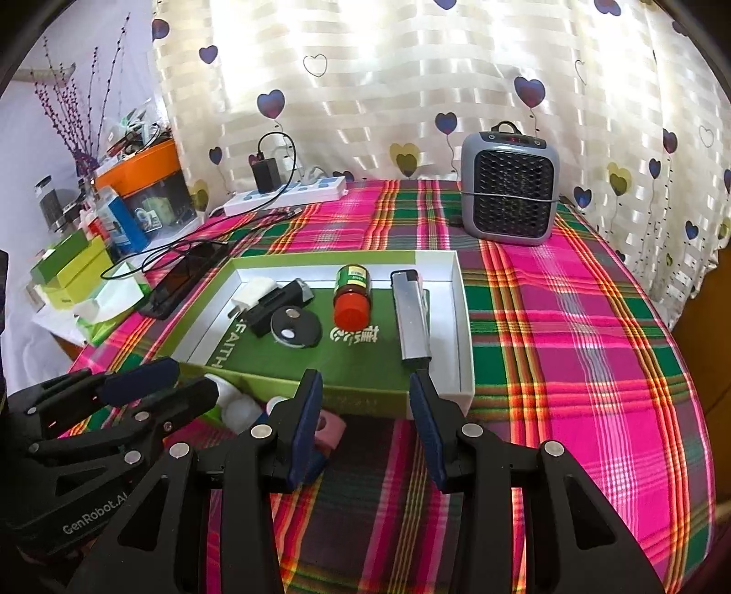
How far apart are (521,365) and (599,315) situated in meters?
0.12

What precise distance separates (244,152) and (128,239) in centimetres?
34.1

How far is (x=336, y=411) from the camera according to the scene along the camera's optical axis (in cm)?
17.1

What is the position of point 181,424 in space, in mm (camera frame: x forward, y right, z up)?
(102, -84, -54)

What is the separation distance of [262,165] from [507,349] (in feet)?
1.66

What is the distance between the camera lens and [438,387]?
0.18 meters

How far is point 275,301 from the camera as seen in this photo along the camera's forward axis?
0.24 m

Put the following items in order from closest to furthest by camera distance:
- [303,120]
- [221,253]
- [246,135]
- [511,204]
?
1. [511,204]
2. [221,253]
3. [303,120]
4. [246,135]

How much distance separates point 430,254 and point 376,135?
1.204ft

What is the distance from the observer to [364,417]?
17.2 centimetres

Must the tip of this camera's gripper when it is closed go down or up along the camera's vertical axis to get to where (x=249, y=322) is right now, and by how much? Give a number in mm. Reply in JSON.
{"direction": "up", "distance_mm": 23}

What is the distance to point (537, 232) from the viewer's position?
0.891ft

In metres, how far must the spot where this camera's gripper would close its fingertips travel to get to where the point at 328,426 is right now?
0.05

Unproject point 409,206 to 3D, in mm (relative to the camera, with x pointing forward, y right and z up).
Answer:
(417, 72, 156)

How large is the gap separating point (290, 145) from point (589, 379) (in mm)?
624

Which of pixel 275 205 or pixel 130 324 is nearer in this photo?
pixel 130 324

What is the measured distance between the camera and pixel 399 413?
16.0 centimetres

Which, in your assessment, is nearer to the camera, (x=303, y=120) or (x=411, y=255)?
(x=411, y=255)

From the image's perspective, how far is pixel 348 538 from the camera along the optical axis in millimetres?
114

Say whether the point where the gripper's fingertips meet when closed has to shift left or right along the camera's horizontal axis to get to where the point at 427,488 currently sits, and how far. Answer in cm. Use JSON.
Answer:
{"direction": "right", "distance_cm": 3.5}

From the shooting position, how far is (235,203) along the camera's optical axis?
0.50 metres

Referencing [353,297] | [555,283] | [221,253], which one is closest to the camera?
[353,297]

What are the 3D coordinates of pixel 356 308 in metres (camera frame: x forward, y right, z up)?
(0.209, -0.005, -0.001)

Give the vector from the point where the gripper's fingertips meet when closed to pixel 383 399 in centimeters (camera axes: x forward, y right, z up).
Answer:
(2.1, 1.0, -1.5)

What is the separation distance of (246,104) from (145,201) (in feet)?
1.01

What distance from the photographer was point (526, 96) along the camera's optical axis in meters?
0.35

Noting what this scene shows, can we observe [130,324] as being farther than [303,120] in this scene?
No
